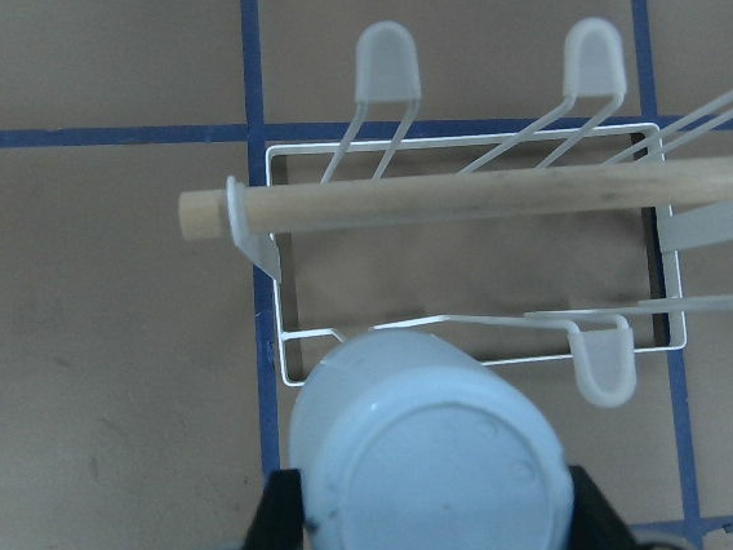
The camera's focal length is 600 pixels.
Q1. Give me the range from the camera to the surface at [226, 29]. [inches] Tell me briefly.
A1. 13.6 in from the camera.

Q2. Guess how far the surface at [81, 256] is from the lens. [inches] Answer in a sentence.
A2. The depth is 13.0 in.

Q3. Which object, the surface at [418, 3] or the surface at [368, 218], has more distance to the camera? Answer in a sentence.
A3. I think the surface at [418, 3].

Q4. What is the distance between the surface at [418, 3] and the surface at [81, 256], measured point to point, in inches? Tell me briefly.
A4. roughly 9.4 in

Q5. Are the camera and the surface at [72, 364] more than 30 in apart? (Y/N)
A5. N.

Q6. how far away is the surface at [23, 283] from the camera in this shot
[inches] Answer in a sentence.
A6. I'd estimate 12.9 in.

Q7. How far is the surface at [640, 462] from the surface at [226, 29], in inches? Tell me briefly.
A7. Approximately 13.5 in.

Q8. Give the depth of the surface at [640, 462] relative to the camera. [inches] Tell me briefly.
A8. Approximately 13.4 in.

